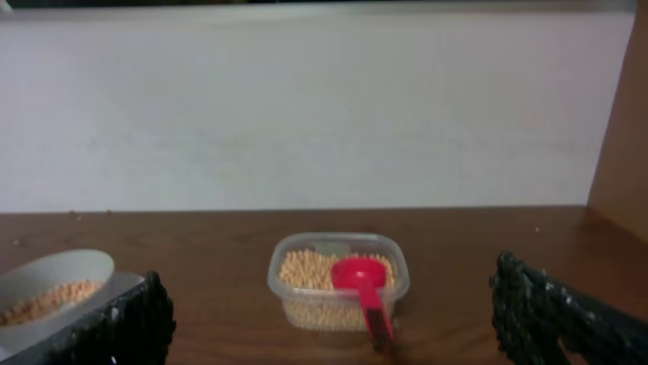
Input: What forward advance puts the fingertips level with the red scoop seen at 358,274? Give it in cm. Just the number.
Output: 24.8
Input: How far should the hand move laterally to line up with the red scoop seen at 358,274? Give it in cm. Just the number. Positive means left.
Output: -4.5
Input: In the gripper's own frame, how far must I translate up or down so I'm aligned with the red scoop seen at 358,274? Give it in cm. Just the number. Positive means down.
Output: 20.1
